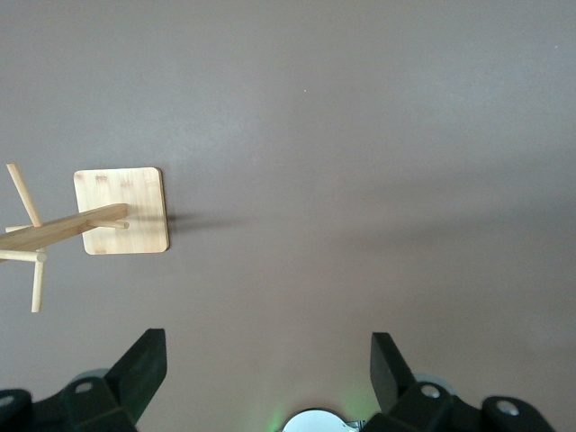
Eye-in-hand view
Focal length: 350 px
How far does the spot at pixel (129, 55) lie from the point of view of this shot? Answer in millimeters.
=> 603
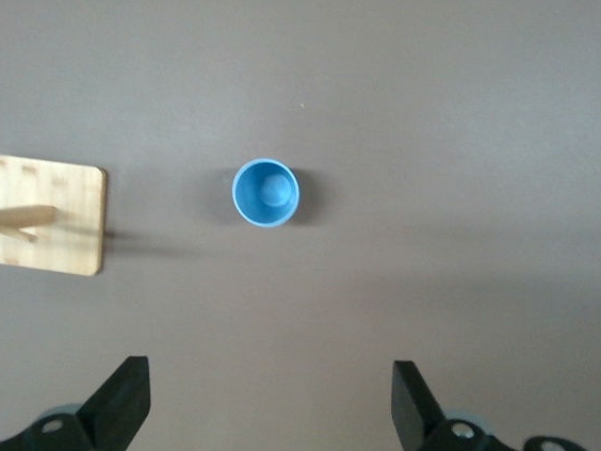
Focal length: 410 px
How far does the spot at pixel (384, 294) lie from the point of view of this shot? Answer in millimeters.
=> 602
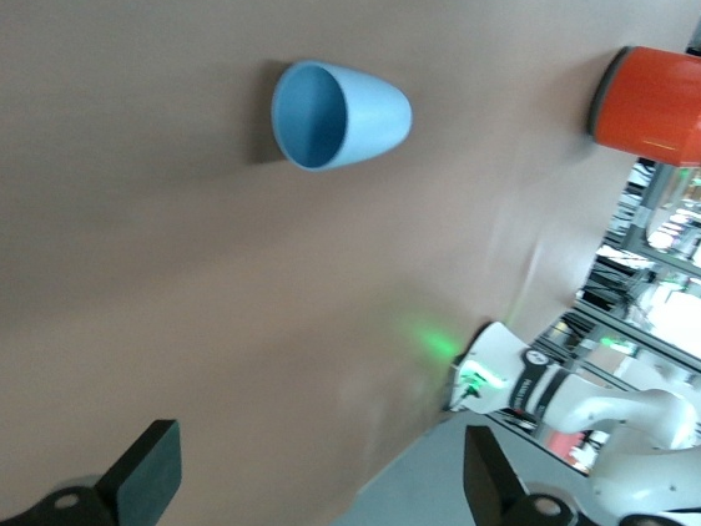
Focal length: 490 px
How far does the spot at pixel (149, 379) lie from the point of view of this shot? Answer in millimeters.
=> 402
